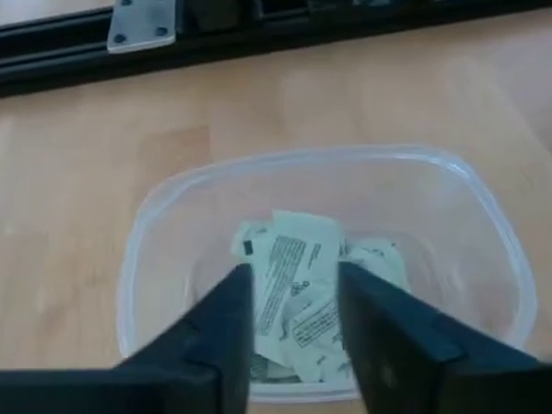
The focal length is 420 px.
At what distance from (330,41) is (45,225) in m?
0.227

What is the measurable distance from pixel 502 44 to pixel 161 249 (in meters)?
0.257

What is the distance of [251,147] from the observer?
0.247 m

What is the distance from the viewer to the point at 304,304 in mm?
155

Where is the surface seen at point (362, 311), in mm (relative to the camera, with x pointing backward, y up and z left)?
(-87, -22, -18)

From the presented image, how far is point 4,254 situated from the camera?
0.216 meters

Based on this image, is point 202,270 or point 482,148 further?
point 482,148

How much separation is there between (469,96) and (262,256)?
0.562 ft

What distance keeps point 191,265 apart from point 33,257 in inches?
3.46

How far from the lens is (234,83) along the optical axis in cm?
28.4

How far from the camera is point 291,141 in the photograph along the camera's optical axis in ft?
0.810

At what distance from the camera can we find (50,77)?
300 mm

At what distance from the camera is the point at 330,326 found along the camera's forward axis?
0.149m

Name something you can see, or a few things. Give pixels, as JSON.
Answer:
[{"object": "see-through plastic tub", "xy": [487, 245]}]

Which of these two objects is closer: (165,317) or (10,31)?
(165,317)

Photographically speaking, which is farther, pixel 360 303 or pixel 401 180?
pixel 401 180

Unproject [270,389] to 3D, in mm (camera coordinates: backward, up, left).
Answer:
(-146, -64, 2)

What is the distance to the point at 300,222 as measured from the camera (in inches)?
7.12
